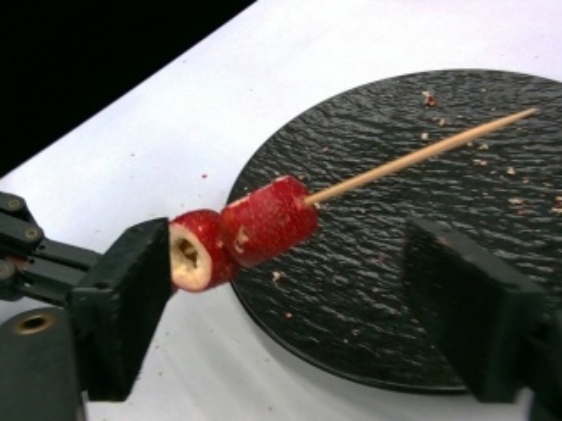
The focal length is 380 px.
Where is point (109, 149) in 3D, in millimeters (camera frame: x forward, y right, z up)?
(392, -182, 64)

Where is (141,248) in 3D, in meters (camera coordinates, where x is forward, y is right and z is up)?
(0.080, -0.030, -0.008)

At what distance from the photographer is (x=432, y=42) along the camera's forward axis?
0.33 m

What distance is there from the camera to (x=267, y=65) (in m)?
0.40

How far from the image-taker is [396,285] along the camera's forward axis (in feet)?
0.60

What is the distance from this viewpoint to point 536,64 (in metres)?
0.27

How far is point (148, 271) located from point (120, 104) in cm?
44.2

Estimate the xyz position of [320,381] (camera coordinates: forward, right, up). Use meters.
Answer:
(0.174, 0.018, -0.077)

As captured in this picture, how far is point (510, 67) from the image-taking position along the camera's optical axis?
0.27 meters

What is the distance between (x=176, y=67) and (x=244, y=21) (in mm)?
112

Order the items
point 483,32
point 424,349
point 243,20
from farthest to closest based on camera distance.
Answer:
point 243,20 > point 483,32 > point 424,349

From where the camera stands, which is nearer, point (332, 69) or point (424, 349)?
point (424, 349)

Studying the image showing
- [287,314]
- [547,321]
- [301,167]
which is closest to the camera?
[547,321]

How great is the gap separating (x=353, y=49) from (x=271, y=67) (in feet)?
0.28

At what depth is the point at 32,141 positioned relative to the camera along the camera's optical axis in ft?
2.12

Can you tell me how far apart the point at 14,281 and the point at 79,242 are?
153mm

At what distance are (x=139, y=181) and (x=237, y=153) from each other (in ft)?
0.31

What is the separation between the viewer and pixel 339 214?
222 millimetres

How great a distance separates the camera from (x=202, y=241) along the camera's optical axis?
0.13 metres

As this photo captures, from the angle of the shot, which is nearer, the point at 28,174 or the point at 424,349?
the point at 424,349

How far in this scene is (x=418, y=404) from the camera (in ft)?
0.52

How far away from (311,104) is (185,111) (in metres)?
0.14

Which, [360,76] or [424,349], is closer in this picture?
[424,349]
